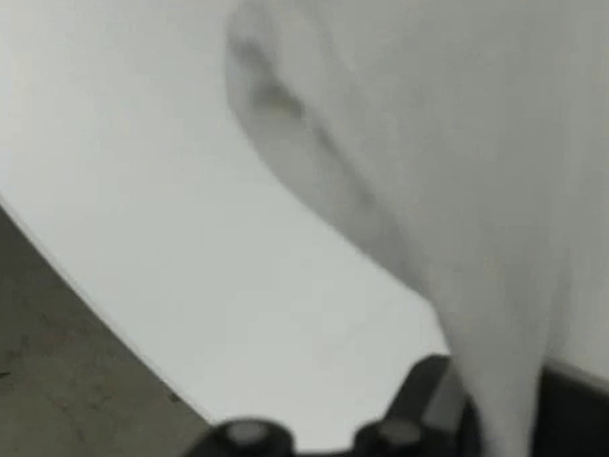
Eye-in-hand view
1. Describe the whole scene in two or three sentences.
A pale, blurry piece of fabric hangs down into the black gripper at the bottom of the view. Behind it is a smooth white surface with a curved-looking edge. A dull grey-brown floor with a few dark specks shows in the lower left corner.
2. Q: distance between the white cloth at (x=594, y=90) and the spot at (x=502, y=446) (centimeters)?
About 9.7 cm.
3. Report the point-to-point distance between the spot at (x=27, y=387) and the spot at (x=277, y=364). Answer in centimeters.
About 102.3 cm.
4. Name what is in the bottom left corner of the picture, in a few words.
Grey-brown, speckled floor
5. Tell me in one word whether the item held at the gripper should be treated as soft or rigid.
Soft
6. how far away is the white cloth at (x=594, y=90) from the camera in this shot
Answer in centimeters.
About 21.4 cm.
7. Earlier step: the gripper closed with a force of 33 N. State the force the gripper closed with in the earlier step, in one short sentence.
The gripper closed with a force of 33 N.
